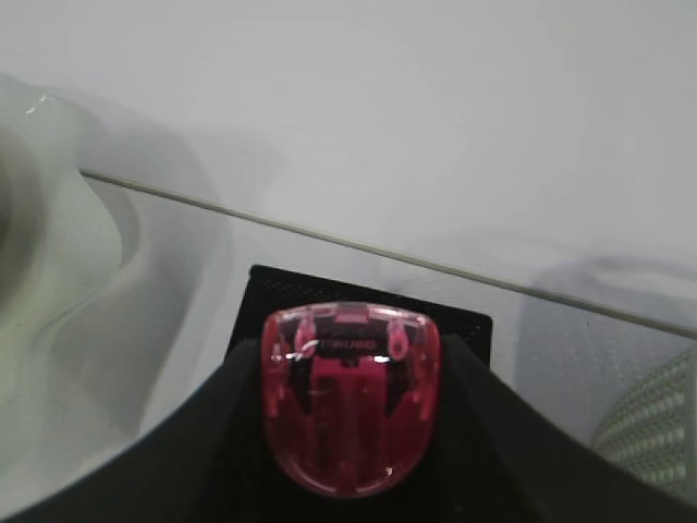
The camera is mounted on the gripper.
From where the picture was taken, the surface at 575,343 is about 27.0cm away.
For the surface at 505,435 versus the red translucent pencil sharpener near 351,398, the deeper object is the red translucent pencil sharpener near 351,398.
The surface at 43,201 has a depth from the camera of 25.2cm.
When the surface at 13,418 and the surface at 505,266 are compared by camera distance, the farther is the surface at 505,266.
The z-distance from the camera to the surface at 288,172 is 30.1cm.
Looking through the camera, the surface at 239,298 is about 26.4cm away.
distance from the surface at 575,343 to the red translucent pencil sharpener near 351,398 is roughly 20.3cm
